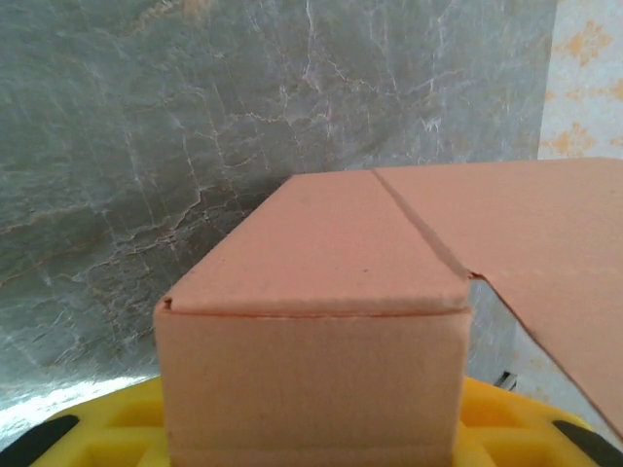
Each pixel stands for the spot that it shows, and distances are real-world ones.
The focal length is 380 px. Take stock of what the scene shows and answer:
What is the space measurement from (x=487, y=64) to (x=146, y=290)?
368mm

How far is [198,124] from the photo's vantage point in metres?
0.15

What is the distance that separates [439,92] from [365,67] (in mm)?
103

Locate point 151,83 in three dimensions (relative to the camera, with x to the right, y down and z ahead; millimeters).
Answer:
(-55, -53, 134)

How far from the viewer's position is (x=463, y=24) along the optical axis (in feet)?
1.03

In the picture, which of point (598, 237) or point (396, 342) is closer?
point (396, 342)

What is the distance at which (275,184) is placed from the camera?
18.4 centimetres

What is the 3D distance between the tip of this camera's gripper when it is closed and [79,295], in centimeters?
8.4

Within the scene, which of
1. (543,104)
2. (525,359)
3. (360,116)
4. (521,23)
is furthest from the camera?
(525,359)

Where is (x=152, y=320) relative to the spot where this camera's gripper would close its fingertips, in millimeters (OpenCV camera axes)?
(-60, -2, 53)

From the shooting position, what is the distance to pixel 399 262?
0.187ft

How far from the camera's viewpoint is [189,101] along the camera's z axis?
14.5cm

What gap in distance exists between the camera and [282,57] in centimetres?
17.6

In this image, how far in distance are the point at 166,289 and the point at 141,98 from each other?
71mm

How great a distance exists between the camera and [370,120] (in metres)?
0.23

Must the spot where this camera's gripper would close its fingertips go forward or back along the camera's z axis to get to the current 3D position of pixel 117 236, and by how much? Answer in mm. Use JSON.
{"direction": "forward", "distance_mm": 39}

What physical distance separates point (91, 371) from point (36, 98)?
0.09m

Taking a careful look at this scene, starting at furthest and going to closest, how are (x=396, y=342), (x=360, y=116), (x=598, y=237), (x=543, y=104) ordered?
1. (x=543, y=104)
2. (x=360, y=116)
3. (x=598, y=237)
4. (x=396, y=342)

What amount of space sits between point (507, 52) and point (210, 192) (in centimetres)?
39.2

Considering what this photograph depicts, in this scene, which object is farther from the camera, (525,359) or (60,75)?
(525,359)

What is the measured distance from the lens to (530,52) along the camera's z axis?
0.46 metres

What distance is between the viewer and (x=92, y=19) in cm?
11.8

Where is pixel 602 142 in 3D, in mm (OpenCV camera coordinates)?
(421, -131, 541)

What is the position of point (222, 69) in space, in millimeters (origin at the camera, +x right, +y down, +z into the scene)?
(-34, -67, 154)

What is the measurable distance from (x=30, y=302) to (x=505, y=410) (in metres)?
0.13

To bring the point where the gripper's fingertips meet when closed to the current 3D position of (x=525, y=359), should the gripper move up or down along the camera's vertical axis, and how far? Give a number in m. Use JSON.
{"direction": "down", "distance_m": 0.170}

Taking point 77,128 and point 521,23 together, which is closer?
point 77,128
